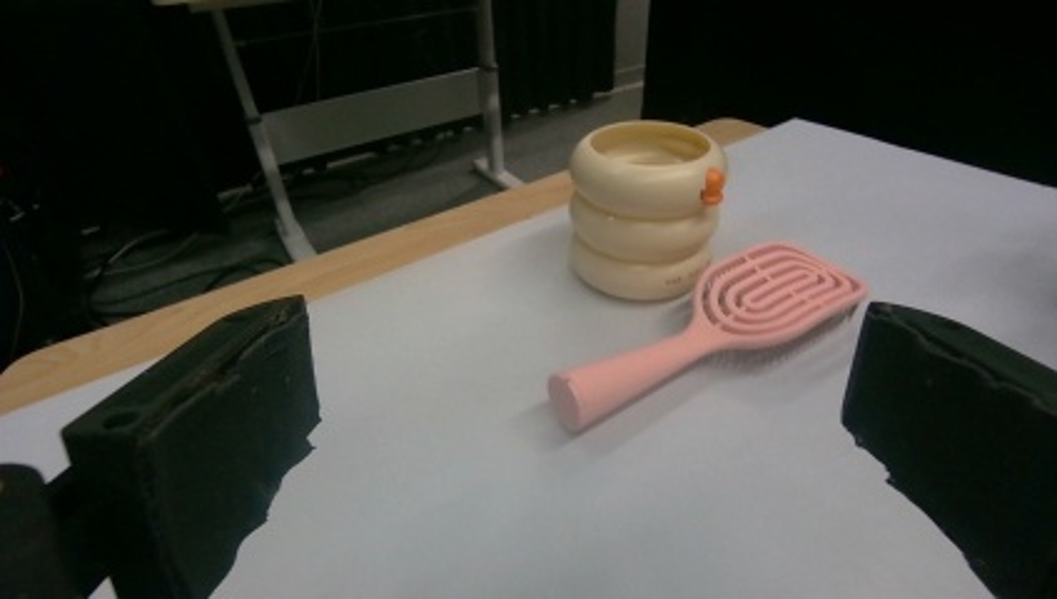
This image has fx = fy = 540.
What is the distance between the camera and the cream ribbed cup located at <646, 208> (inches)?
13.0
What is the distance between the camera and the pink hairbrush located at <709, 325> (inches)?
12.5
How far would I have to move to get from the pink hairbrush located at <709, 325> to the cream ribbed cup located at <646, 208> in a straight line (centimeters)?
8.0
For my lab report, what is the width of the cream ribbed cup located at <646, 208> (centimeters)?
9.8
